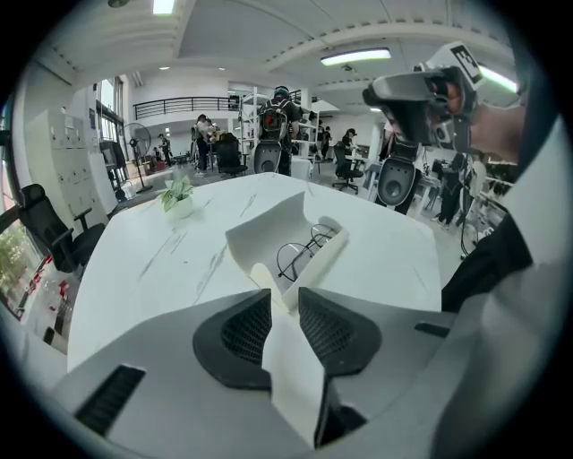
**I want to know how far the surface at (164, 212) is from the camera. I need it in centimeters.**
Approx. 29.2 centimeters.

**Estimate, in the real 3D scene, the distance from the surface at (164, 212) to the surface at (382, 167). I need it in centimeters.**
Approx. 160.2 centimeters.

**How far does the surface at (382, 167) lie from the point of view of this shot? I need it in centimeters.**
Approx. 108.6 centimeters.

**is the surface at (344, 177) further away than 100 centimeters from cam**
Yes.

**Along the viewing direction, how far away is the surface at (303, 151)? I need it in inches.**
Approx. 155.3 inches.

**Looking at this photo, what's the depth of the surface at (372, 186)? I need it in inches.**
Approx. 62.0 inches.

